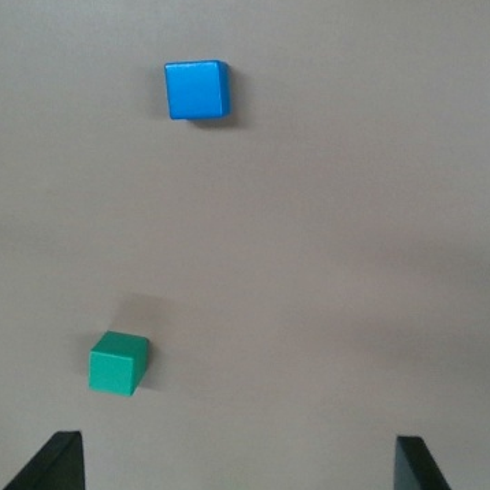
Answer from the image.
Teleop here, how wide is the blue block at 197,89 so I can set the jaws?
Around 0.059 m, I'd say.
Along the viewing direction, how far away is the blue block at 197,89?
Roughly 0.477 m from the viewpoint.
